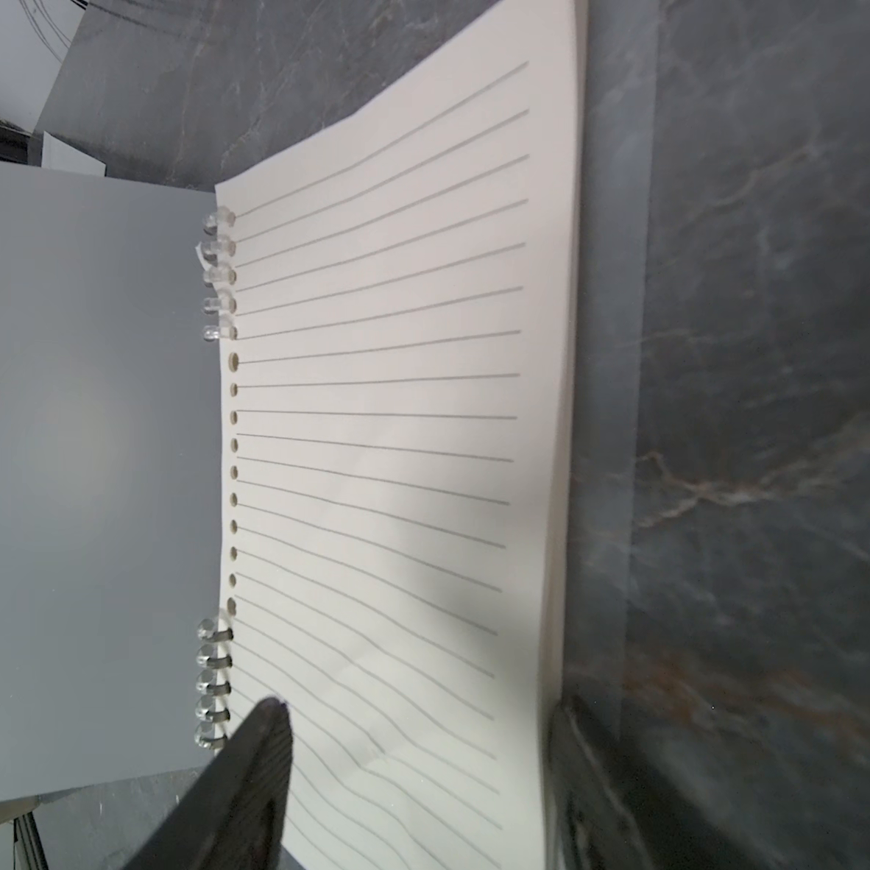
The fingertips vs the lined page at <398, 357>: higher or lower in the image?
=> lower
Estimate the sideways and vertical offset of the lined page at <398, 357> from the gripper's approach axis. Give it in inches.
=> left by 0.3 in, up by 2.0 in
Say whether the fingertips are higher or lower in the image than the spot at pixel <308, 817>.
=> higher
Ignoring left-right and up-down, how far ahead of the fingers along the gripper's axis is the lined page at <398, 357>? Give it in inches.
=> 2.2 in
